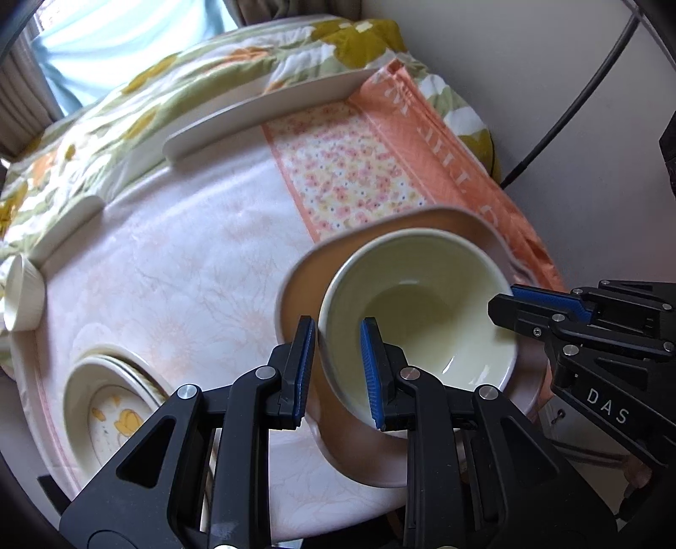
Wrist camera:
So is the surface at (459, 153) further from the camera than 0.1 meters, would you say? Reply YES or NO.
YES
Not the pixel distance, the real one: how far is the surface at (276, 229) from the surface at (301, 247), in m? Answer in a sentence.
The Euclidean distance from the surface at (276, 229) to the surface at (301, 247) measures 0.028 meters.
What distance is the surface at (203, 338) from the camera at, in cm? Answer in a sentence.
Relative to the camera, the surface at (203, 338) sits at a depth of 17.7 centimeters.
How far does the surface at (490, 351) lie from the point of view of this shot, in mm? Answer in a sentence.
The z-distance from the camera to the surface at (490, 351) is 121 millimeters.
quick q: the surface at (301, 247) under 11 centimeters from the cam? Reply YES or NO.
NO
